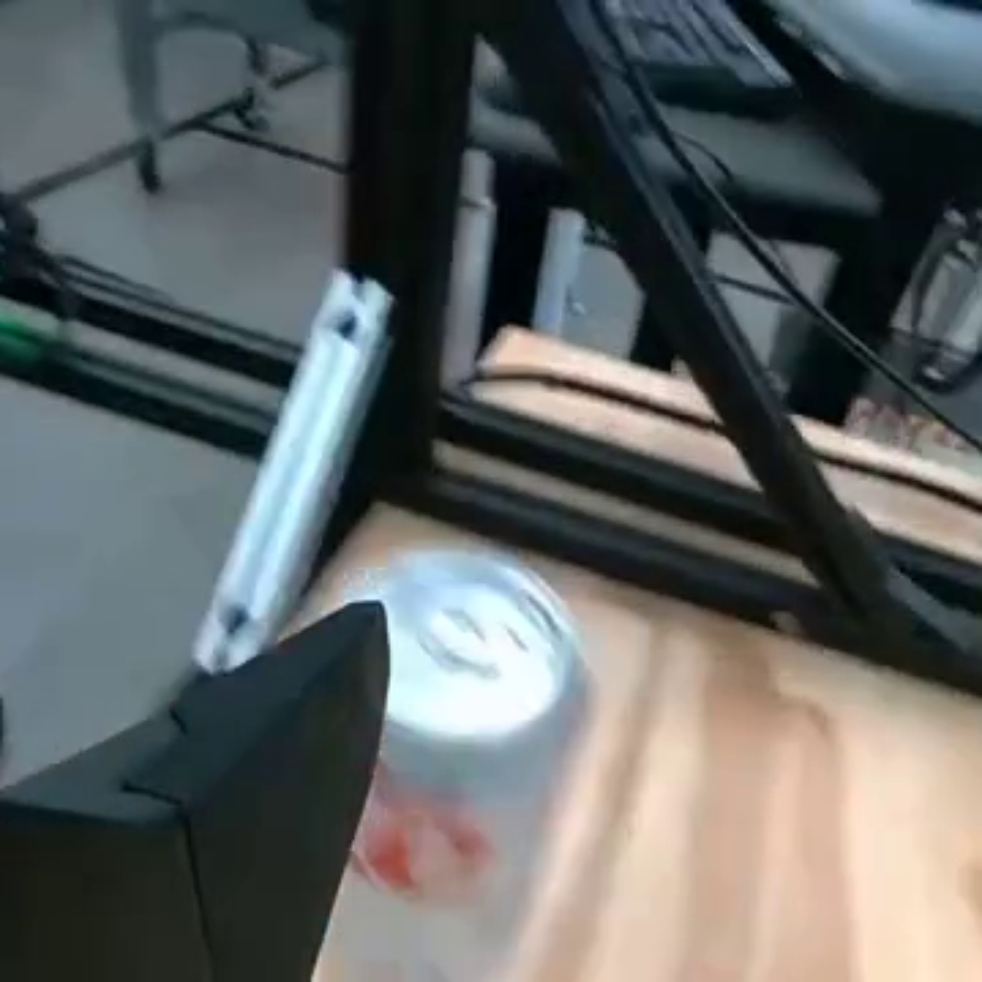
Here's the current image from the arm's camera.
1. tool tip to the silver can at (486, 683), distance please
87 mm
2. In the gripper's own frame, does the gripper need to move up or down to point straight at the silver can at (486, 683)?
down
